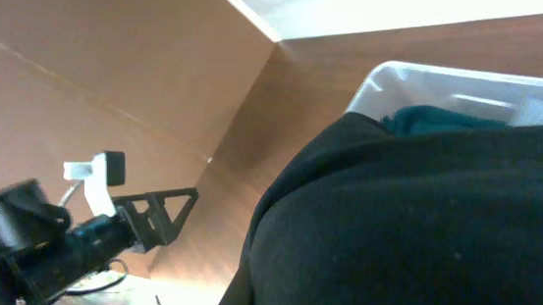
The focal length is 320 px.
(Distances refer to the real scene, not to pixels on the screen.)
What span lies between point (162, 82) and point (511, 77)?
0.77m

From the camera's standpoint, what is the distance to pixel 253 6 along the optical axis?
0.89 meters

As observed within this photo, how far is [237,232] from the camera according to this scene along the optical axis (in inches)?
28.21

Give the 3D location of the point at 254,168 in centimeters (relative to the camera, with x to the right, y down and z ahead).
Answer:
(-4.1, 3.9, 78.3)

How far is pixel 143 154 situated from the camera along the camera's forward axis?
0.87 metres

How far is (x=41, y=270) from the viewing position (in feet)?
1.03

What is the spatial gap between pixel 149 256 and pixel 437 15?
94.0 centimetres

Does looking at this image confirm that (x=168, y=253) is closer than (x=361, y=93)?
No

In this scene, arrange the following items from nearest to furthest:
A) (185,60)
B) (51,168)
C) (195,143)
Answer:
(51,168)
(185,60)
(195,143)

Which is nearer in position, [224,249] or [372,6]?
[372,6]

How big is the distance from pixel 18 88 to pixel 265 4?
0.62 metres

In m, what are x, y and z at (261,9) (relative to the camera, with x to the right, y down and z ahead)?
(-0.027, -0.394, 0.877)

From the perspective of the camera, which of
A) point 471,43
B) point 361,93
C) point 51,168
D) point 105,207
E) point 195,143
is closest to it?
point 105,207

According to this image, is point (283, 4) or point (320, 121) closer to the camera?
point (320, 121)

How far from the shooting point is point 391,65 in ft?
1.36

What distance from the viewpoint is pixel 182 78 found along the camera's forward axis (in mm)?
878

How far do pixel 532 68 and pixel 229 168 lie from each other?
66.2 centimetres

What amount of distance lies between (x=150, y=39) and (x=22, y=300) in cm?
67.0

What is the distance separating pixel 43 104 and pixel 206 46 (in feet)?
1.40

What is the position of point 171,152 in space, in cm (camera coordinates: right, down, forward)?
(-28.6, 0.0, 90.6)

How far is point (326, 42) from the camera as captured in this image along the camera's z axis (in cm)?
81.2

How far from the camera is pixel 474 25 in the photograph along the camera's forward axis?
518 millimetres

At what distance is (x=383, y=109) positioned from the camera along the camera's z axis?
433 mm
